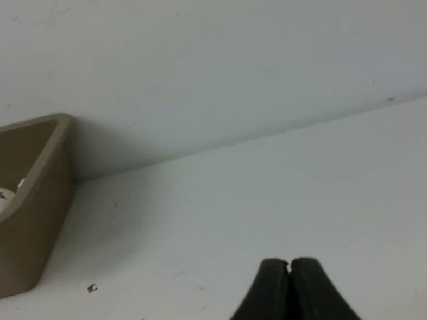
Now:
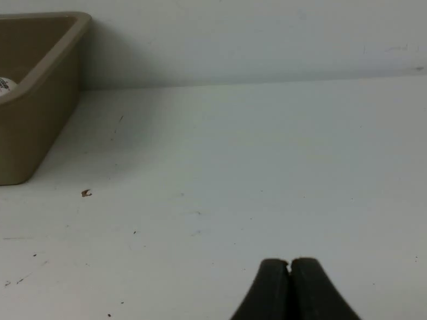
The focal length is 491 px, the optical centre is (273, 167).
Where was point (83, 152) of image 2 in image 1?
[85, 246]
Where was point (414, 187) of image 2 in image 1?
[404, 222]
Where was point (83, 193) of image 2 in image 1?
[89, 288]
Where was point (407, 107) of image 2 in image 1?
[386, 140]
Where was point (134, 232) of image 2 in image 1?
[143, 319]
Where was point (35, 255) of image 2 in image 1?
out of view
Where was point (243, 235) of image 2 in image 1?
hidden
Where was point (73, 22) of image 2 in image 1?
[55, 124]
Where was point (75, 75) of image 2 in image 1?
[66, 172]
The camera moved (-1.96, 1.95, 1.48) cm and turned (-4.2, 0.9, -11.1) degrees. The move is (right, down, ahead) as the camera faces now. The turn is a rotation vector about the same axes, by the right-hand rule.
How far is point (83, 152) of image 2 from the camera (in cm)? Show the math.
Same point in image 1: (85, 246)
Lens distortion: small
Without the rotation = (85, 246) rotated by (4.2, -0.9, 11.1) degrees = (69, 172)
Parallax in y = 172 - 152 = 20 px
Pixels from centre = 172 - 167 = 5 px
Depth = (focal length * move down - pixels from centre * move ahead) / parallax = (491 * 1.95 - 5 * 1.48) / 20 = (957.45 - 7.4) / 20 = 950.05 / 20 = 47.5 cm
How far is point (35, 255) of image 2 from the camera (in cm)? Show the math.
Same point in image 1: out of view, so can't triangulate
Depth by eye ≈ 36.1 cm
